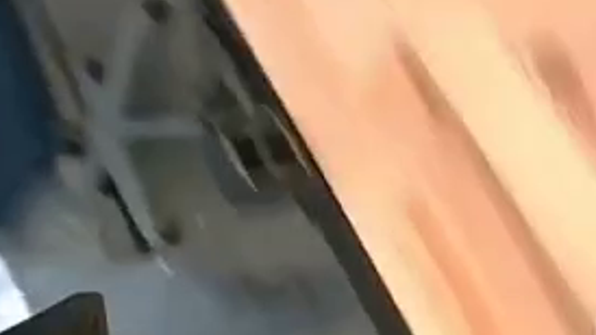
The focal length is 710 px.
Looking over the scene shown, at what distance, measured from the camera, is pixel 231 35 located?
0.464 m

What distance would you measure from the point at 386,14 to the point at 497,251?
0.436 ft

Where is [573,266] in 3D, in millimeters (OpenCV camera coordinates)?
(119, 43, 301)

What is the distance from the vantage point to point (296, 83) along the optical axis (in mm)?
420

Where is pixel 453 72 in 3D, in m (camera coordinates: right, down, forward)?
(0.074, -0.045, 0.339)

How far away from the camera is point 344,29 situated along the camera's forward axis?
389 millimetres

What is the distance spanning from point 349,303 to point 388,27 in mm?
158

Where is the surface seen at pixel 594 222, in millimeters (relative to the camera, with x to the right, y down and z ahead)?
(124, 23, 293)

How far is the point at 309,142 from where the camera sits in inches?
16.30

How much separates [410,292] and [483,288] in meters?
0.046

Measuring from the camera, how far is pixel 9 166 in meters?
1.472

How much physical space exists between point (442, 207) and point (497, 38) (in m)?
0.085

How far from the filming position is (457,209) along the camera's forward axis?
0.342 m

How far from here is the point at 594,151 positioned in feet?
0.955

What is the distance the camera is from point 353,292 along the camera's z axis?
0.400m

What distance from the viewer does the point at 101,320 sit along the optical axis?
0.103 metres
